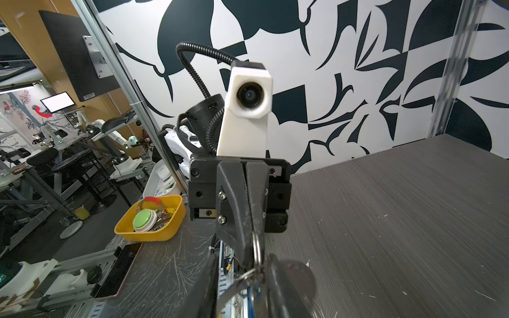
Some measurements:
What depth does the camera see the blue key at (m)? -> 0.065 m, roughly.
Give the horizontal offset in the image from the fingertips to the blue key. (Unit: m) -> Roughly 0.004 m to the right.
